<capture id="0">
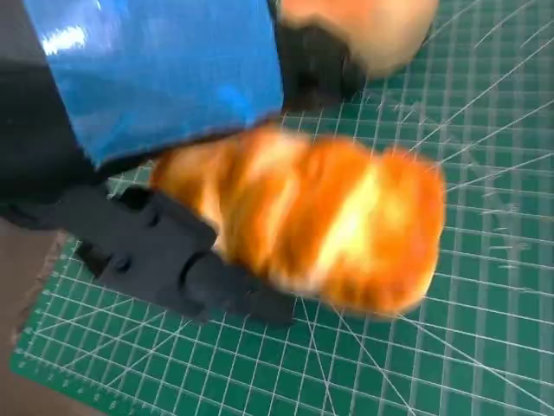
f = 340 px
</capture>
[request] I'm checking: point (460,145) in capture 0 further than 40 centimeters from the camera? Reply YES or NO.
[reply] NO
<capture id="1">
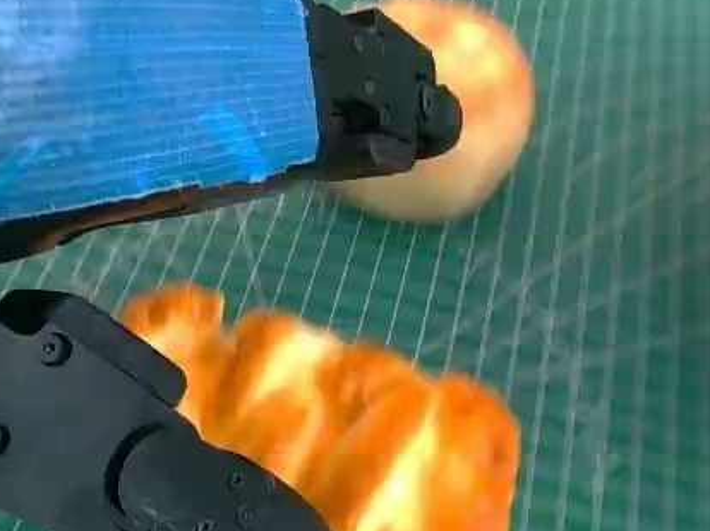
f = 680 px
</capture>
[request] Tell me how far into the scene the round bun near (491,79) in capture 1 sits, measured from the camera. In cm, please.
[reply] approximately 20.6 centimeters
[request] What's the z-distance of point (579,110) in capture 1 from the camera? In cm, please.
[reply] approximately 25.6 centimeters
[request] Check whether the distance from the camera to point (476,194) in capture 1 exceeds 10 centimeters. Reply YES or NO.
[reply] YES
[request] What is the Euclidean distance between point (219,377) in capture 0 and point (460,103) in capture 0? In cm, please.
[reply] approximately 22.2 centimeters
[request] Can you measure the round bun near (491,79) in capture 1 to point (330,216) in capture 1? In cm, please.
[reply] approximately 6.7 centimeters
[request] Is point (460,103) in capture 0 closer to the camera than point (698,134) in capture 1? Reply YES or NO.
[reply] YES
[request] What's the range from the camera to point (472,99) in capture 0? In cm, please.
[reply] approximately 20.6 centimeters
